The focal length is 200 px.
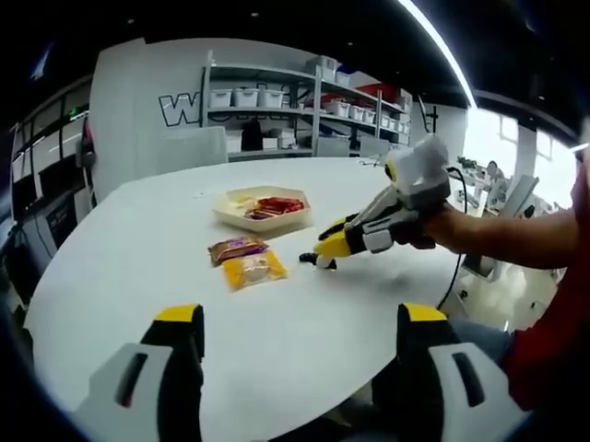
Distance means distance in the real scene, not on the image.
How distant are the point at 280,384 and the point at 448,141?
5586mm

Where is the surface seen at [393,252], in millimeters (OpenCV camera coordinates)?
(157, 53, 305)

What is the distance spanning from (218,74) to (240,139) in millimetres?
971

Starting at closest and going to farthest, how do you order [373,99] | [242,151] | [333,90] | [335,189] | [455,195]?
1. [335,189]
2. [455,195]
3. [242,151]
4. [333,90]
5. [373,99]

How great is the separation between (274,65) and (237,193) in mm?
2887

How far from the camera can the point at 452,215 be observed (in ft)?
0.605

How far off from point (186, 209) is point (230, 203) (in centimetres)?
12.7

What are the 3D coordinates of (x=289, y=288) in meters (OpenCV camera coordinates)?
(-0.014, 0.082, 0.229)

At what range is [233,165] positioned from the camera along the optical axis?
1042mm

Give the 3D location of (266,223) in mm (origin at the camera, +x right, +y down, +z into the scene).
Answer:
(-59, 2, 328)

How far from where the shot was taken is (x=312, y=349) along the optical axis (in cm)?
15.4

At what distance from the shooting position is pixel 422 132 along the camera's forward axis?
3899mm

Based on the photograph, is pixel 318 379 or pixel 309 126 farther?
pixel 309 126

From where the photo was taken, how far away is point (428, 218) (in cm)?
19.0

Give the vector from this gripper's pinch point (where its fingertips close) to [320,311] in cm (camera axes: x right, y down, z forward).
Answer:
(2.3, 4.8, 7.3)

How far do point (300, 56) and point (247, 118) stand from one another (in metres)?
1.472

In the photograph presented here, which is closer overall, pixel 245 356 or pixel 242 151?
pixel 245 356

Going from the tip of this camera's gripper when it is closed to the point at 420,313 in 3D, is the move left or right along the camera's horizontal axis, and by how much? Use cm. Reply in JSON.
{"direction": "right", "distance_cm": 7.0}

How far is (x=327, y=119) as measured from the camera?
287.4 centimetres

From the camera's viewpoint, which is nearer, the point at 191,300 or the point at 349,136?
the point at 191,300

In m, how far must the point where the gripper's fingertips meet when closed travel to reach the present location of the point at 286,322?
0.080

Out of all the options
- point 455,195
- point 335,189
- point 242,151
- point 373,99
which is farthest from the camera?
point 373,99

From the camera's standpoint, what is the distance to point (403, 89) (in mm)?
3540

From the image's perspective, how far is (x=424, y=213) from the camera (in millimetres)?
191

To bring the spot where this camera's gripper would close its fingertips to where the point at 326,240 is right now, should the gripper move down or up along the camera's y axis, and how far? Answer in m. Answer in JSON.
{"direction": "up", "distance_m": 0.028}

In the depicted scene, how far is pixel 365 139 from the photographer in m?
2.414

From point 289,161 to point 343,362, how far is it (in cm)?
115.4
